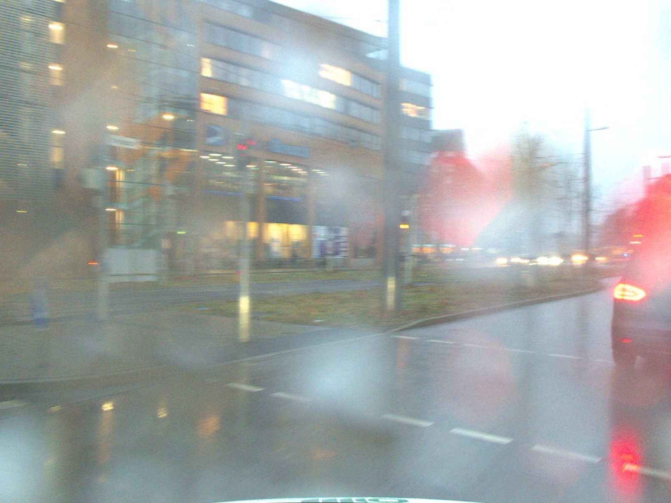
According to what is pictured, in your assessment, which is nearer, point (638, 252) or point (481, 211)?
point (638, 252)

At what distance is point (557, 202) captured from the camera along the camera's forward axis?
33.5 m

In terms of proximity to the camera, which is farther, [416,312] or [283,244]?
[283,244]

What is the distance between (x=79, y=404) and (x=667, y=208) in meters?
7.11

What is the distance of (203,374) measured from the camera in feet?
26.9

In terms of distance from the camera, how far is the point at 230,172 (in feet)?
34.3

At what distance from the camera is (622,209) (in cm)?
832

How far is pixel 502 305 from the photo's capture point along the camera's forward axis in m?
17.2

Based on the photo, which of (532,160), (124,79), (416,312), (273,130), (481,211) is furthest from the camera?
(481,211)

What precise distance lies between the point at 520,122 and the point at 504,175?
180 cm

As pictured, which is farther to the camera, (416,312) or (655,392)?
(416,312)

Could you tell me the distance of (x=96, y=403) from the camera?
750 cm

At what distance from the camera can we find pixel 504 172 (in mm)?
23529

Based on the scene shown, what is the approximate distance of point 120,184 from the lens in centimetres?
1342

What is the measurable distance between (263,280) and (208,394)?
25795 mm

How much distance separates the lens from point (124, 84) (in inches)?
523

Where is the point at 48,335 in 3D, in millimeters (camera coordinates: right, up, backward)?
(-3293, -914, -7704)

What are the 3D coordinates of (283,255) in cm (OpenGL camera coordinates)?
(-544, -42, -7041)

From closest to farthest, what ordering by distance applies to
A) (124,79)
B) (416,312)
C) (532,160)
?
(124,79) → (416,312) → (532,160)

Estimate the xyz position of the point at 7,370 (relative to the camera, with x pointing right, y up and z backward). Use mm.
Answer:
(-3682, -1272, -7521)

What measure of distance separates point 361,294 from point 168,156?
9986mm

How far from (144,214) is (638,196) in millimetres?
9226

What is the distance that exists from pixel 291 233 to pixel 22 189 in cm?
3091
